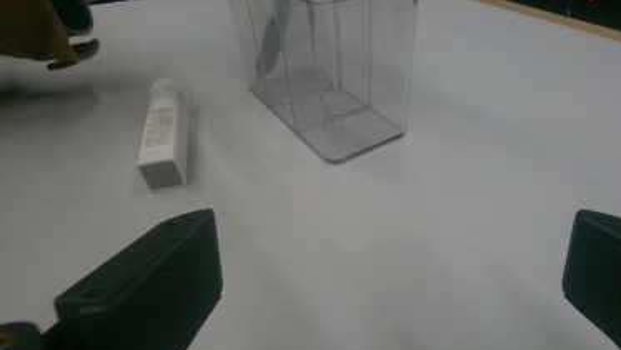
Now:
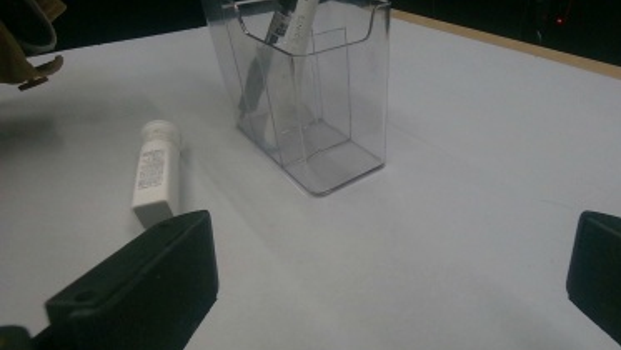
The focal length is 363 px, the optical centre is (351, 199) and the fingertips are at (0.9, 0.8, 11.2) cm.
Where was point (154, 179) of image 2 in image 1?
[161, 138]
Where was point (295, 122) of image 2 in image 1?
[312, 86]
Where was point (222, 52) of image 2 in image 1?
[237, 8]
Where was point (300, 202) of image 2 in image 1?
[313, 169]
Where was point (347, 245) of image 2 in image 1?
[361, 216]
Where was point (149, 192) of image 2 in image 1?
[155, 151]
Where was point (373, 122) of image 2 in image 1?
[395, 89]
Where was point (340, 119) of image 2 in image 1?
[359, 84]
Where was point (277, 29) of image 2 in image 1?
out of view
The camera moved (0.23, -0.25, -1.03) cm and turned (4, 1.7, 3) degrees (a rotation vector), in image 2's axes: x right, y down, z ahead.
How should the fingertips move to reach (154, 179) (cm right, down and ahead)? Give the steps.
Same point in image 1: (161, 138)
Lens distortion: small
With the camera's turn undone = (161, 138) rotated by (-4, -1.7, -3) degrees = (146, 173)
Shift in x = 146 - 154 = -8 px, too small to triangulate
Depth ≈ 20.6 cm
Right of the camera = (x - centre x) × depth / focal length = (154 - 351) × 20.6 / 363 = -11.2 cm
Down from the camera = (y - centre y) × depth / focal length = (179 - 199) × 20.6 / 363 = -1.1 cm
Offset = (right, down, depth) - fingertips = (-11.2, -1.1, 20.6) - (0.9, 0.8, 11.2) = (-12.1, -1.9, 9.4) cm
Between the fingers? no
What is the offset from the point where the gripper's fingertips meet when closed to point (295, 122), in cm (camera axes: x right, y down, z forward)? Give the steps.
Same point in image 1: (312, 86)
Lens distortion: small
With the camera's turn undone = (312, 86) rotated by (-4, -1.7, -3) degrees = (297, 115)
Shift in y = 115 - 122 = -7 px, too small to triangulate
Depth ≈ 19.5 cm
Right of the camera = (x - centre x) × depth / focal length = (295 - 351) × 19.5 / 363 = -3.0 cm
Down from the camera = (y - centre y) × depth / focal length = (122 - 199) × 19.5 / 363 = -4.1 cm
Offset = (right, down, depth) - fingertips = (-3.0, -4.1, 19.5) - (0.9, 0.8, 11.2) = (-3.9, -4.9, 8.3) cm
Between the fingers? no
